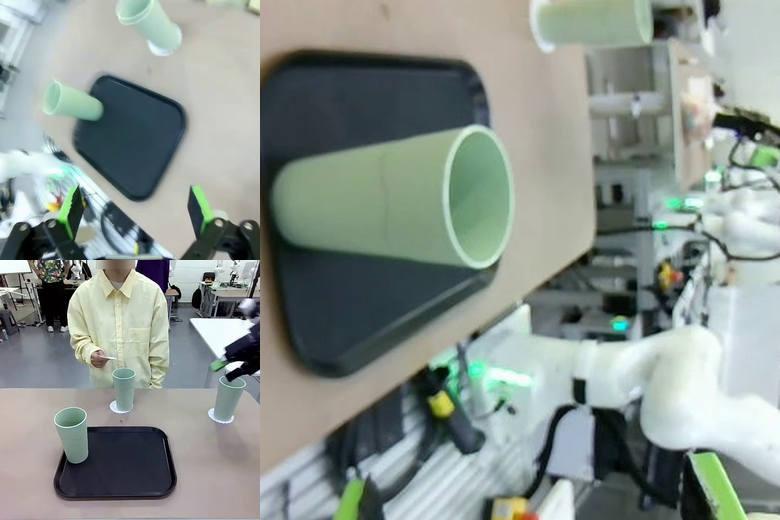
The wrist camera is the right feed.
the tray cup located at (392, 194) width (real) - 7.3 centimetres.
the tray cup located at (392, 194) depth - 32.0 centimetres.
